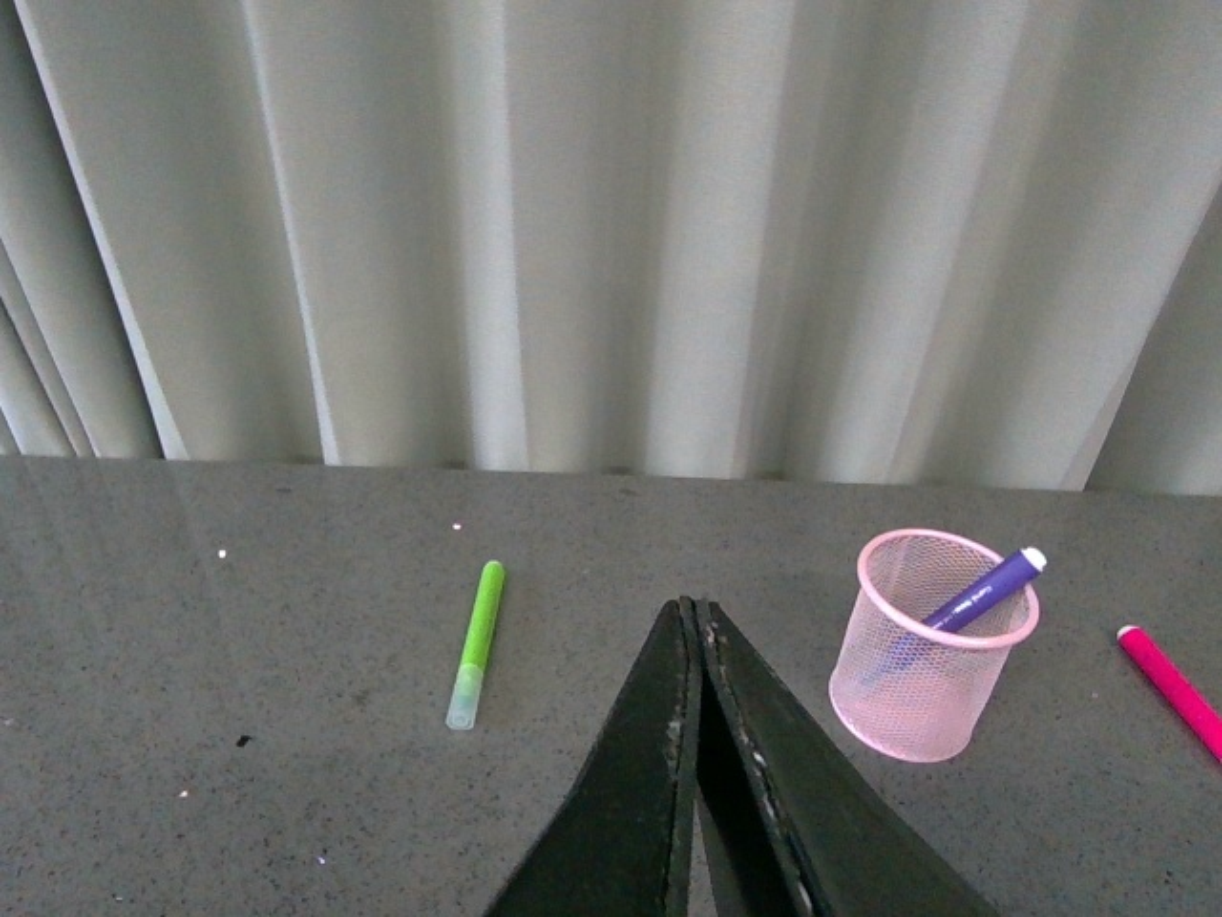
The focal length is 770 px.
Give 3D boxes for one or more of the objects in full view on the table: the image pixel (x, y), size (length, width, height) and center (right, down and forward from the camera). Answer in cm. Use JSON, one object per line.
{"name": "green marker", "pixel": [461, 715], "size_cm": [12.7, 1.6, 1.5], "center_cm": [-8.2, 11.3, 47.2]}

